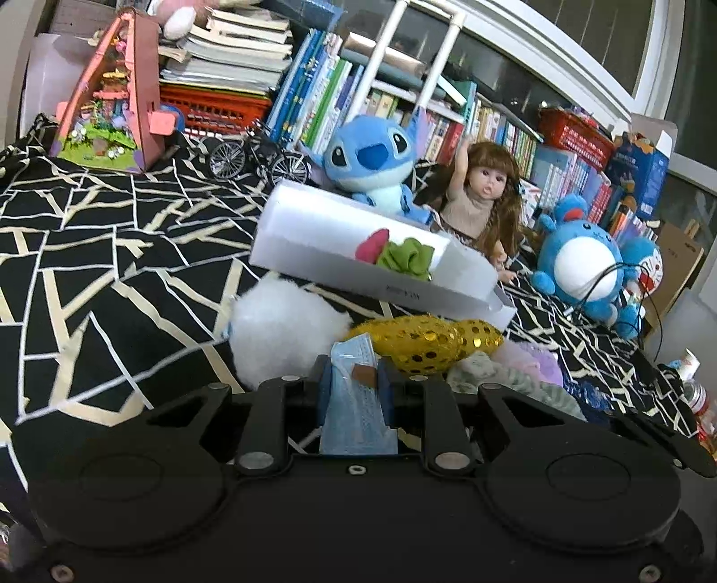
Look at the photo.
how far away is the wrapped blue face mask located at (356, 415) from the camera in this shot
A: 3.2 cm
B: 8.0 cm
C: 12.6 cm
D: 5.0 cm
C
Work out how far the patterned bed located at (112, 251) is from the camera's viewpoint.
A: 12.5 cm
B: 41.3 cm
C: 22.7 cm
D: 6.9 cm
C
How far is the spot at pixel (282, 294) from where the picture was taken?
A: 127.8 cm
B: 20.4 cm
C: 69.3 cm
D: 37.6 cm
B
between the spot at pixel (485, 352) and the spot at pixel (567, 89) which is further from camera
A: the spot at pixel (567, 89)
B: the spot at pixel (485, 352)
A
